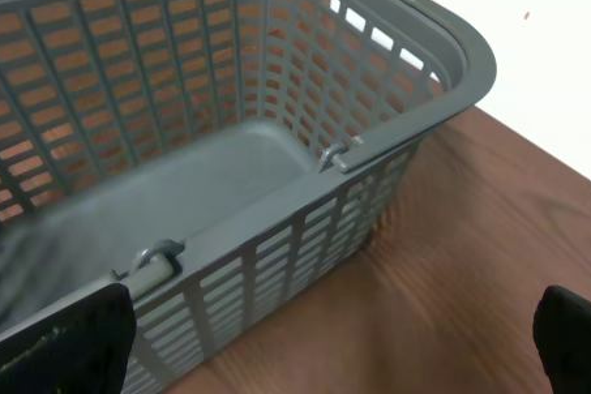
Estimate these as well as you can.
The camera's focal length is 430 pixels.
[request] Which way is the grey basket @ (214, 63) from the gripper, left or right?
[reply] Left.
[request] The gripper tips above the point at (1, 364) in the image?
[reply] Yes.
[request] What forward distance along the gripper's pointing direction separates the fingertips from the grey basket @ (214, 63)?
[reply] 16.0 inches.
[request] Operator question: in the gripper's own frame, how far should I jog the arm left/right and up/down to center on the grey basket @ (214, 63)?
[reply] 5.2 inches left and 1.6 inches down.
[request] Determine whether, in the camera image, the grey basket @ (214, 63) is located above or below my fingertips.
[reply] Above.
